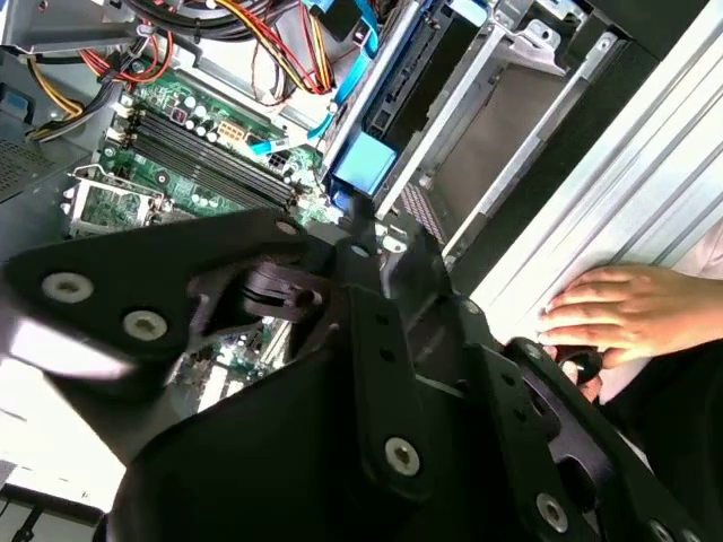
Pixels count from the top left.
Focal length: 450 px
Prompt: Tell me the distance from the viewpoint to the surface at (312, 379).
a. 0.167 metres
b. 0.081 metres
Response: b. 0.081 metres

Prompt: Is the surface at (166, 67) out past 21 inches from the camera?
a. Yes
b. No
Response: b. No

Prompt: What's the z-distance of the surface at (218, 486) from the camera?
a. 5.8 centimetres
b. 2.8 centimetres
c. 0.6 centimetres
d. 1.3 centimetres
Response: a. 5.8 centimetres

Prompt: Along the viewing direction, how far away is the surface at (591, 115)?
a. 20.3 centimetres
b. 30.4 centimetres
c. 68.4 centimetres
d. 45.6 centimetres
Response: a. 20.3 centimetres

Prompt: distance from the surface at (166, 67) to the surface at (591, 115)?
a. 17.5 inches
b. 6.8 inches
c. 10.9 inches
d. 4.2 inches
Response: c. 10.9 inches

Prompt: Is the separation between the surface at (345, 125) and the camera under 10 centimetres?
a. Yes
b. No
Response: b. No

